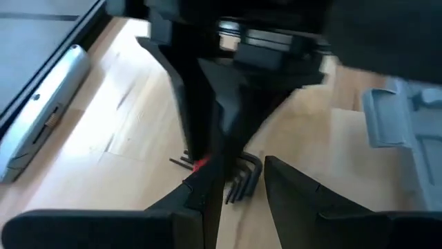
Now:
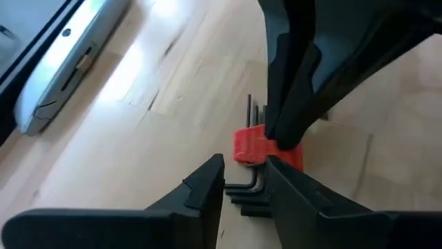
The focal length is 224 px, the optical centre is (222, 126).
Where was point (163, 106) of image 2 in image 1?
[116, 147]
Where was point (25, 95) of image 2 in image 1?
[1, 151]
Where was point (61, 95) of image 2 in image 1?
[32, 147]
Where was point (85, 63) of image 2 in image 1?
[52, 120]
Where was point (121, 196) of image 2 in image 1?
hidden
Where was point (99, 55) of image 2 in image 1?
[65, 112]
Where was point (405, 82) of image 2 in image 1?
[280, 114]
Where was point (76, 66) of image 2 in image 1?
[45, 123]
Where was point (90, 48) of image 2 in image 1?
[57, 107]
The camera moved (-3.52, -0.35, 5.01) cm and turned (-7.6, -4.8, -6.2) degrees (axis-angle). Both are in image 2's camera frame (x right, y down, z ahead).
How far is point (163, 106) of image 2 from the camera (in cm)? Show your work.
Same point in image 1: (116, 147)
Lens distortion: small
Without the rotation = (116, 147) rotated by (7.6, 4.8, 6.2) degrees = (138, 107)
Disparity in x = 138 - 163 = -25 px
Pixels from centre = 138 - 222 = -84 px
Depth = (focal length · move right - pixels from centre · move ahead) / disparity = (224 · (-3.52) - (-84) · 5.01) / (-25) = (-788.48 - (-420.84)) / (-25) = -367.64 / (-25) = 14.7 cm
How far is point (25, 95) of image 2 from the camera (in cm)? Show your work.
Same point in image 1: (1, 151)
Lens distortion: small
Without the rotation = (1, 151) rotated by (7.6, 4.8, 6.2) degrees = (35, 99)
Disparity in x = 35 - 25 = 10 px
Pixels from centre = 35 - 222 = -187 px
Depth = (focal length · move right - pixels from centre · move ahead) / disparity = (224 · (-3.52) - (-187) · 5.01) / 10 = (-788.48 - (-936.87)) / 10 = 148.39 / 10 = 14.8 cm
